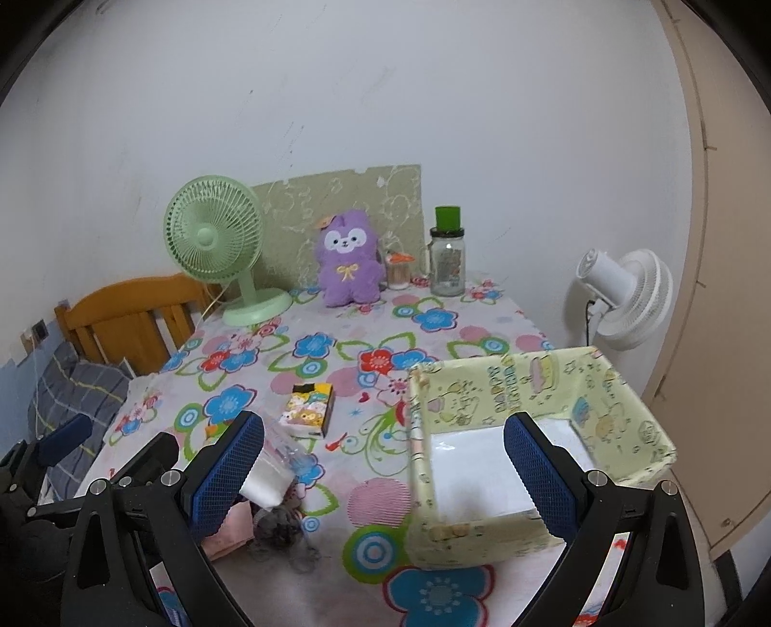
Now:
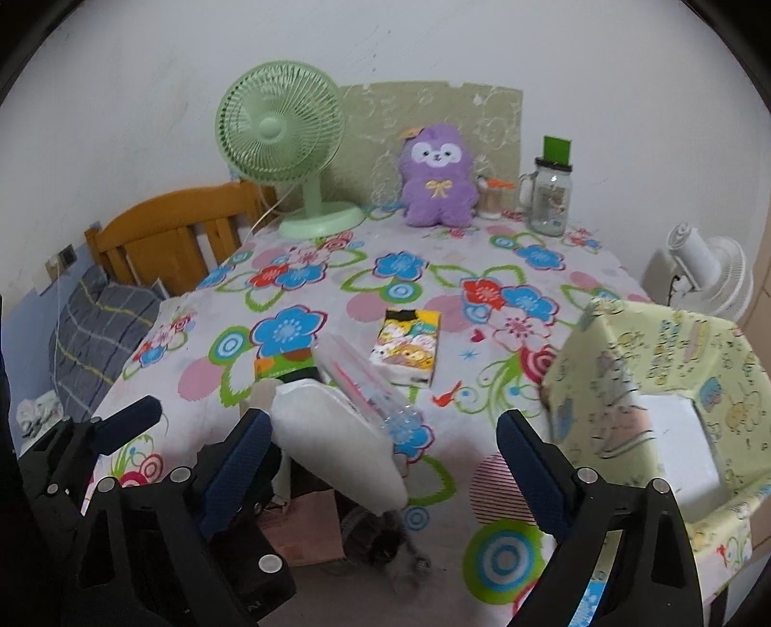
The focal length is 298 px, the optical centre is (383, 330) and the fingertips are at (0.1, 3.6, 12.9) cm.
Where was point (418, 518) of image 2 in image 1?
[312, 524]
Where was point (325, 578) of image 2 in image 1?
[253, 564]
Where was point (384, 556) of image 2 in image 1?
[280, 540]
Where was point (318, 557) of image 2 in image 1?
[240, 541]
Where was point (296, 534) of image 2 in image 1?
[229, 528]
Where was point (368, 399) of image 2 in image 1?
[275, 448]
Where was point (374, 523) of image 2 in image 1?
[269, 517]
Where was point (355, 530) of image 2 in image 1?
[260, 522]
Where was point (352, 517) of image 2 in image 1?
[258, 515]
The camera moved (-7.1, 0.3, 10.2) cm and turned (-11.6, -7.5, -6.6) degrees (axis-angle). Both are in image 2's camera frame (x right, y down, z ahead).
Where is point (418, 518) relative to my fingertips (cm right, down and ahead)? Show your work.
Same point in image 1: (312, 524)
Lens distortion: too large to triangulate
Depth ≈ 15.5 cm
Right of the camera ≈ 2.2 cm
Down from the camera ≈ 11.5 cm
Offset = (right, down, depth) - fingertips = (2.2, 11.5, 15.5) - (0.1, 3.6, 12.9) = (2.1, 7.9, 2.6) cm
Between the fingers? no
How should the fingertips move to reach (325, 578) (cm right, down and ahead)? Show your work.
Same point in image 1: (253, 564)
Lens distortion: too large to triangulate
Depth ≈ 12.6 cm
Right of the camera ≈ -3.4 cm
Down from the camera ≈ 14.5 cm
Offset = (right, down, depth) - fingertips = (-3.4, 14.5, 12.6) - (0.1, 3.6, 12.9) = (-3.5, 10.9, -0.3) cm
Between the fingers? no
